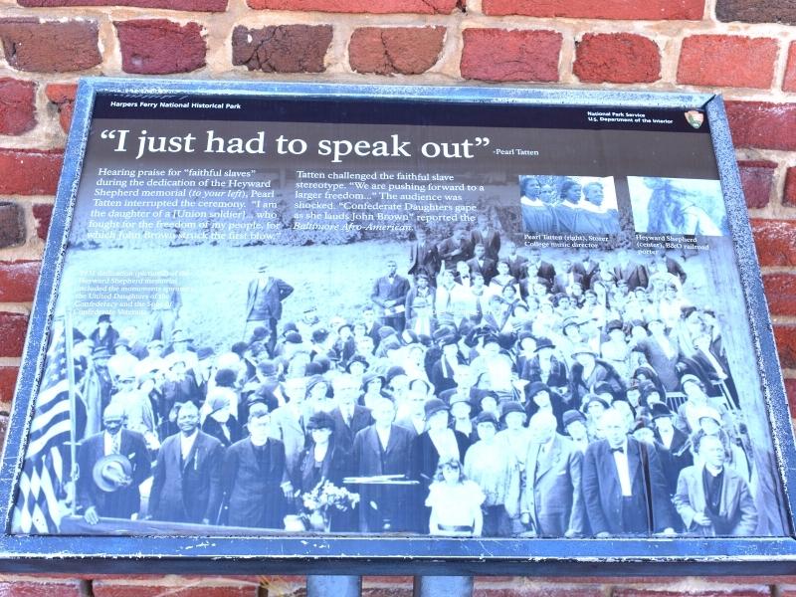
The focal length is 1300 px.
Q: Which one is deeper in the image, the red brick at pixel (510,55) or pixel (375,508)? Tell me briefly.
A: The red brick at pixel (510,55).
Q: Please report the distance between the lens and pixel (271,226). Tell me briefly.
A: Looks like 2.34 meters.
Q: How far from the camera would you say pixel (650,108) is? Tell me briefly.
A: Roughly 2.53 meters from the viewpoint.
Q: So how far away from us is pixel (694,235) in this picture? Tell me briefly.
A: Its depth is about 2.38 meters.
